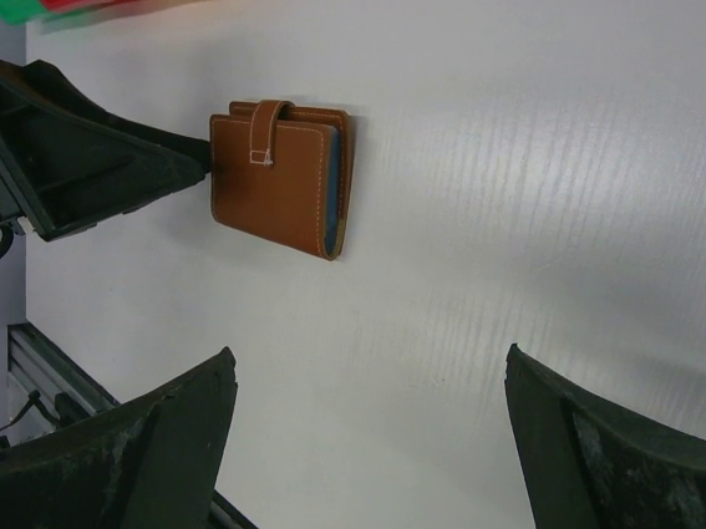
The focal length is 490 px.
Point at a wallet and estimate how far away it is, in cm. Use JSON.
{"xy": [282, 156], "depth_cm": 26.8}
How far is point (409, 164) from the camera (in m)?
0.245
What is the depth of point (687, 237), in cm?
17.3
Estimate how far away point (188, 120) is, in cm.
36.2
